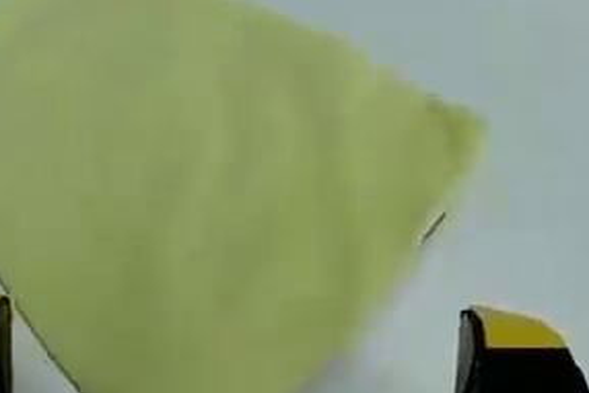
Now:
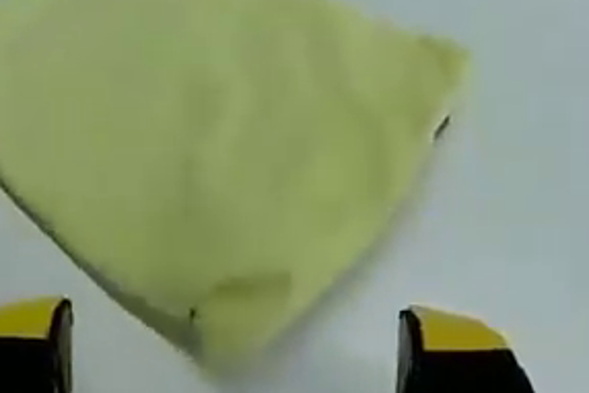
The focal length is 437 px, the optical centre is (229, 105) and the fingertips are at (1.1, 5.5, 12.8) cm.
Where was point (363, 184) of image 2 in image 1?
[336, 286]
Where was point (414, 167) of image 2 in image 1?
[393, 274]
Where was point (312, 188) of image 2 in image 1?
[277, 286]
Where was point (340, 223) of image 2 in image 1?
[300, 335]
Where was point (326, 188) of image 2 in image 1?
[293, 288]
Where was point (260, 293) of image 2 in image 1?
out of view
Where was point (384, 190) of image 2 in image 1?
[357, 296]
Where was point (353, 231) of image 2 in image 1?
[312, 346]
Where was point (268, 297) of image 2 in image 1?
out of view
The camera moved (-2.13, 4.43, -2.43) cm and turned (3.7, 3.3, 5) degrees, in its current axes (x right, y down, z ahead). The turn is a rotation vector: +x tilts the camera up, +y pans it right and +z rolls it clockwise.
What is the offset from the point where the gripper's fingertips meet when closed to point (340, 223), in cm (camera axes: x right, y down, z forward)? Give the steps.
Same point in image 1: (300, 335)
Lens distortion: too large to triangulate
Depth ≈ 16.4 cm
Right of the camera ≈ 4.4 cm
Down from the camera ≈ 4.7 cm
Offset = (right, down, depth) - fingertips = (4.4, 4.7, 16.4) - (1.1, 5.5, 12.8) = (3.3, -0.8, 3.6) cm
Between the fingers? no
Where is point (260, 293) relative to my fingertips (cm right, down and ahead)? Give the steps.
Same point in image 1: out of view, so can't triangulate
Depth ≈ 14.4 cm
Right of the camera ≈ 1.1 cm
Down from the camera ≈ 6.6 cm
Offset = (right, down, depth) - fingertips = (1.1, 6.6, 14.4) - (1.1, 5.5, 12.8) = (0.0, 1.1, 1.6) cm
Between the fingers? no
